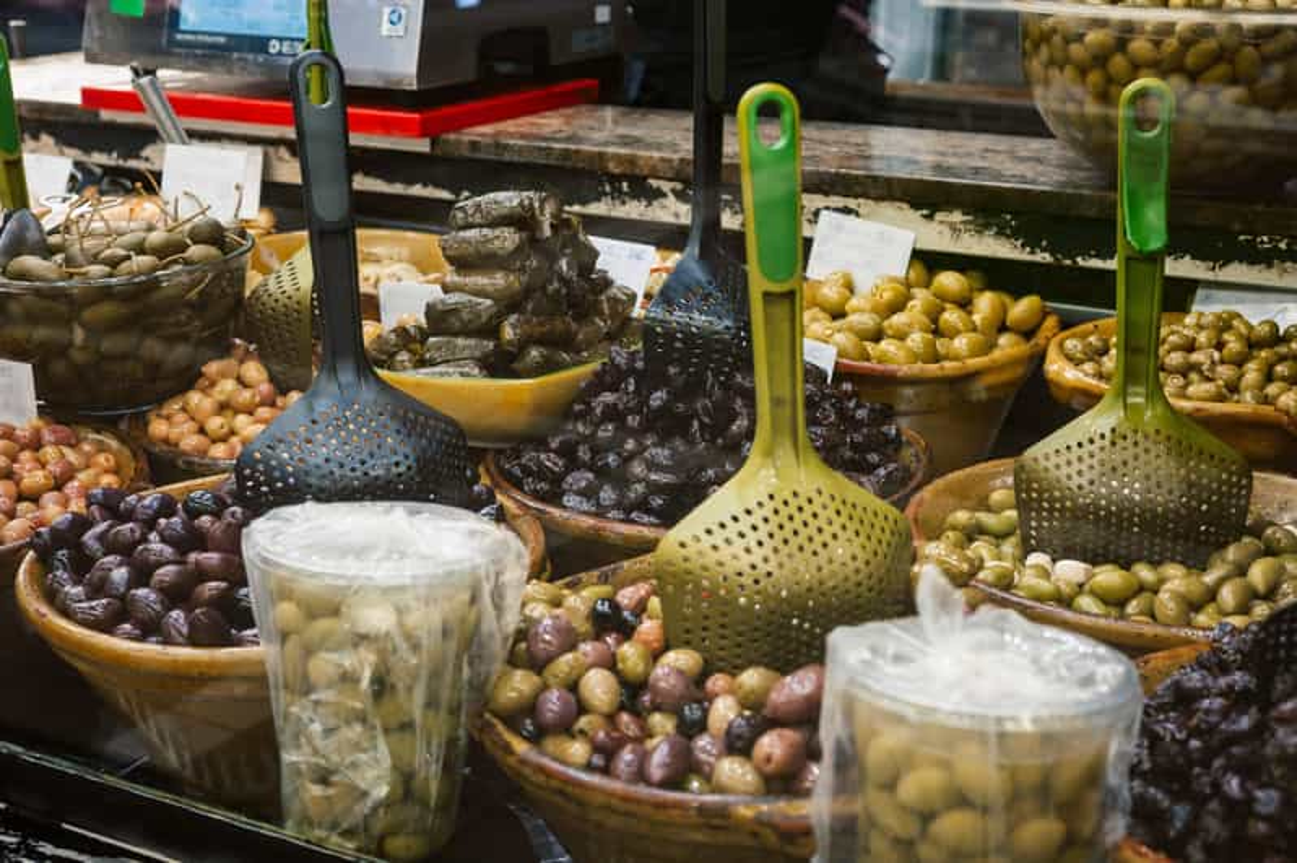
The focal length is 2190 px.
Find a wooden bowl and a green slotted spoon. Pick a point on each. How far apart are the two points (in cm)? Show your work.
Wooden bowl: pixel (190, 686), depth ≈ 114.9 cm
Green slotted spoon: pixel (780, 490), depth ≈ 111.3 cm
Offset in the image plane ≈ 32.4 cm
Depth offset = 114.9 - 111.3 = 3.6 cm
Distance = √(offset in the image plane² + depth offset²) = √(32.4² + 3.6²) = 32.6 cm
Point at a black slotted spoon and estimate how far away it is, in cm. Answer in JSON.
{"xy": [345, 385], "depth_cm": 125.2}
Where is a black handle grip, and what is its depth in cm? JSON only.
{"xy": [330, 213], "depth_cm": 121.0}
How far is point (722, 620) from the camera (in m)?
1.118
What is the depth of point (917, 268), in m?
1.614
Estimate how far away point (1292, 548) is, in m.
1.240
